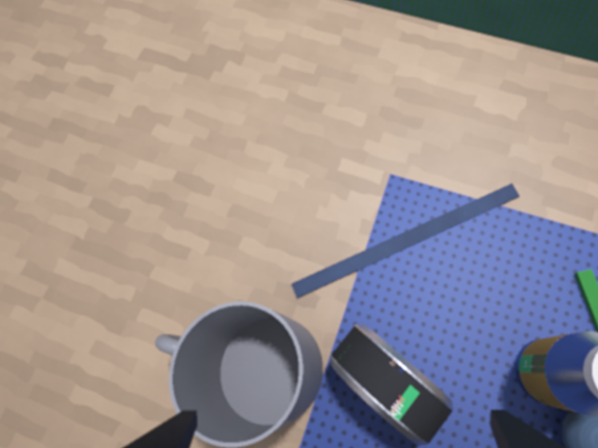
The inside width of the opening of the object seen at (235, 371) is 8 centimeters.
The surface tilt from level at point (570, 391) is 70°.
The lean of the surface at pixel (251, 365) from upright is 90°.
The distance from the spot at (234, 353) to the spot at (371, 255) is 13 centimeters.
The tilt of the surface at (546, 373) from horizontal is 89°.
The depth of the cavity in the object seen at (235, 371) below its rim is 9 centimeters.
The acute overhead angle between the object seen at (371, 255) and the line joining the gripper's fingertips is 24°.
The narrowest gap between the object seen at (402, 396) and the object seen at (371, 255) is 5 centimeters.
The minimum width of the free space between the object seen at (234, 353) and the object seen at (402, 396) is 1 centimeter.
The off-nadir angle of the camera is 18°.
